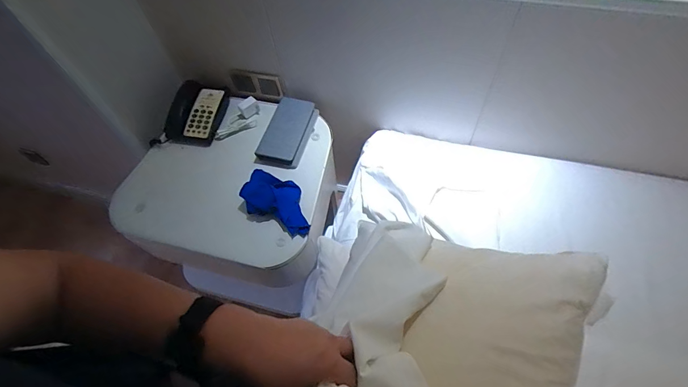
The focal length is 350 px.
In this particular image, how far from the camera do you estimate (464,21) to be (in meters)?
0.84

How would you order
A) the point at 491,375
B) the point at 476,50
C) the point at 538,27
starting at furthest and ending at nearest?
the point at 476,50
the point at 538,27
the point at 491,375

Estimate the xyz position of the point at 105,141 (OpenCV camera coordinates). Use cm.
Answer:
(-86.3, -18.8, 127.9)

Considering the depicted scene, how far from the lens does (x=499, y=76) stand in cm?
93.7

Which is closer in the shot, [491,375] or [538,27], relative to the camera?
[491,375]

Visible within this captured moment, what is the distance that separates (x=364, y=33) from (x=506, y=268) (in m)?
0.77

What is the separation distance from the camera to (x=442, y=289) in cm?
49.7

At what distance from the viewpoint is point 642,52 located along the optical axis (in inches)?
31.89

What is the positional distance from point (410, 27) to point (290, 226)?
0.61 metres

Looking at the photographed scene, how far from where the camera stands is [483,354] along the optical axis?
1.435 feet

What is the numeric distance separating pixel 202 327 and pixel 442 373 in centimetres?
28.3

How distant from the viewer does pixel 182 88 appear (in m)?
1.20

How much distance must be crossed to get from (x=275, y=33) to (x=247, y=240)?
597mm

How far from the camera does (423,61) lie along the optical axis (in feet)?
3.46

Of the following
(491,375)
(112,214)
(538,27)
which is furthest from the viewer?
(112,214)

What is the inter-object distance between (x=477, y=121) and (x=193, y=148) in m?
0.88

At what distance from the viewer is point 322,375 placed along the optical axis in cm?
36.3

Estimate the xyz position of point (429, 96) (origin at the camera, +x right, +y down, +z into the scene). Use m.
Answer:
(0.283, -0.322, 1.167)

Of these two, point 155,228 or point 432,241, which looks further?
point 155,228

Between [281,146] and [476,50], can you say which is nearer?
[476,50]

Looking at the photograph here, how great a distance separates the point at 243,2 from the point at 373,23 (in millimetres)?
350

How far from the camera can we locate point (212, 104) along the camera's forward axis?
1.12 metres

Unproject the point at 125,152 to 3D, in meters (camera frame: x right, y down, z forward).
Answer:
(-0.810, -0.150, 1.307)
